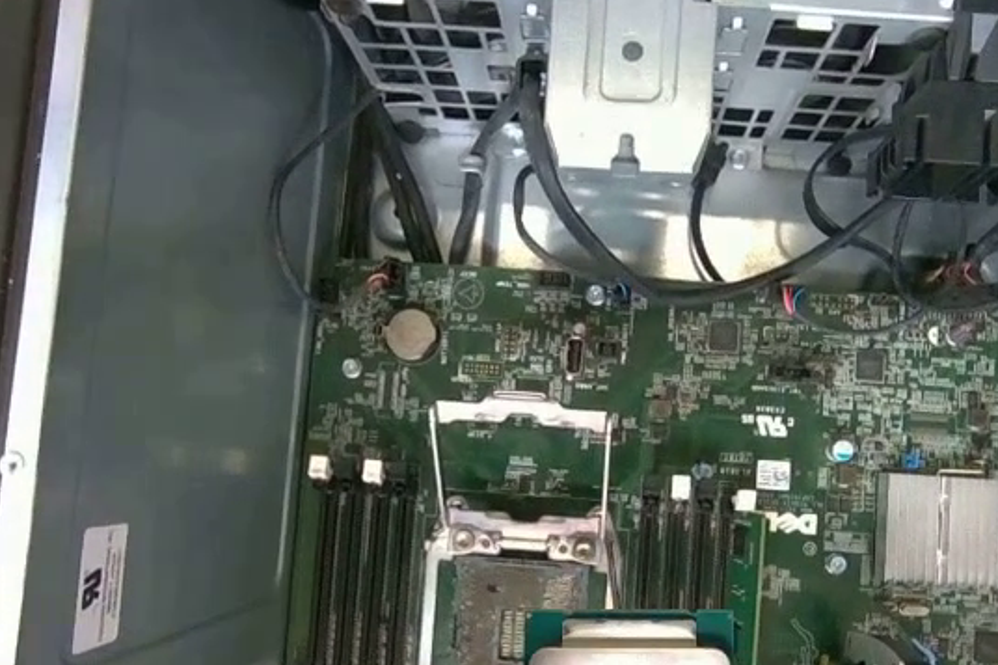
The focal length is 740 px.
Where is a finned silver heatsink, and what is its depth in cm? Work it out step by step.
Location: (937, 518)
Opposite edges: (937, 585), (941, 475)
Apparent size = √((941 - 937)² + (585 - 475)²) = 110 px
Real size ≈ 4.1 cm
Depth = focal length · real size / apparent size = 740 · 4.1 / 110 = 27.6 cm
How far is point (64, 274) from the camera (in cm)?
16.0
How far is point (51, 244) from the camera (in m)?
0.145
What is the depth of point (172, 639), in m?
0.213
